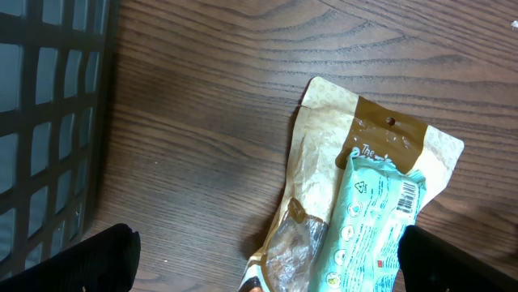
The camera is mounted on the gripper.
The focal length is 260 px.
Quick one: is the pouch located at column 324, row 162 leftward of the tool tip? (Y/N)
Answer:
N
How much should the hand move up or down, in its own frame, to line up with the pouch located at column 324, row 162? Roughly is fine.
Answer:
0.03m down
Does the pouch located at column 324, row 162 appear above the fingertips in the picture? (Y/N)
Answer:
Y
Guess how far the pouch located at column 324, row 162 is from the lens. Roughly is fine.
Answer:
0.21m
